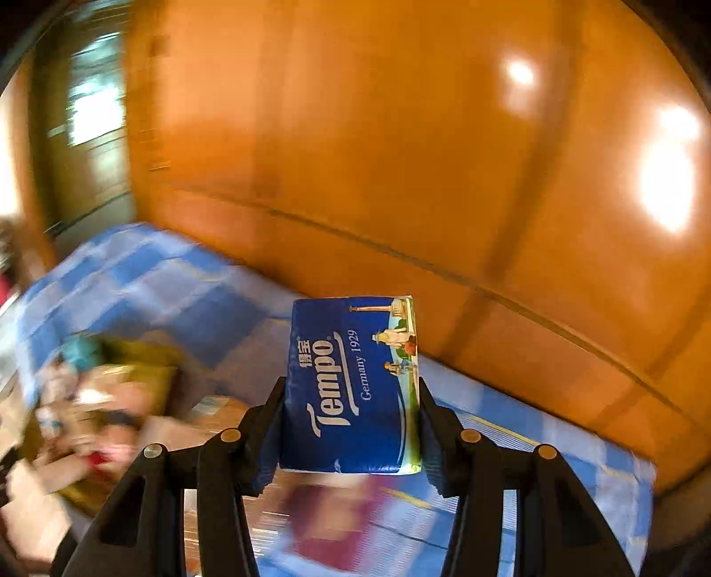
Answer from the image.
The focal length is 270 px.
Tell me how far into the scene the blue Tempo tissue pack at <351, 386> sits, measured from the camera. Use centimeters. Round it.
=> 9 centimeters
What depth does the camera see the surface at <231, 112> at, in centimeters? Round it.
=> 35 centimeters
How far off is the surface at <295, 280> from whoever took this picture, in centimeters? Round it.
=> 52 centimeters
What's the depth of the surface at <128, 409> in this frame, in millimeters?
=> 261 millimeters
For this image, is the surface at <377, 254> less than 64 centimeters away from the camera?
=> yes
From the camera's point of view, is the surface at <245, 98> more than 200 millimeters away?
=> yes
